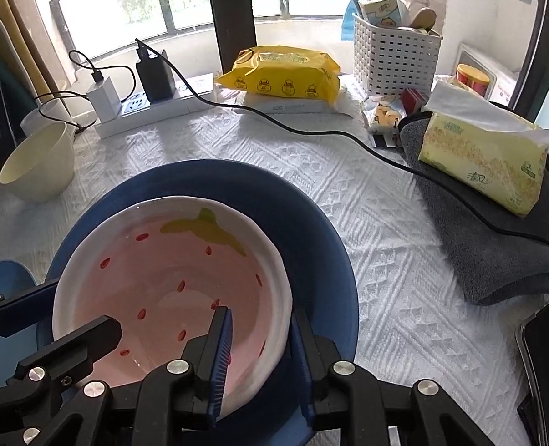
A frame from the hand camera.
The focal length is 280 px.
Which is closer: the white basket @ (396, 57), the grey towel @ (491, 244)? grey towel
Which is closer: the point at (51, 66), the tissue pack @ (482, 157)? tissue pack @ (482, 157)
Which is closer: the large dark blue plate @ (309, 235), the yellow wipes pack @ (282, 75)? large dark blue plate
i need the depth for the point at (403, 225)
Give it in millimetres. 225
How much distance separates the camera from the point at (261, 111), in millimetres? 328
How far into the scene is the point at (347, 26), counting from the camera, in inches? 13.0
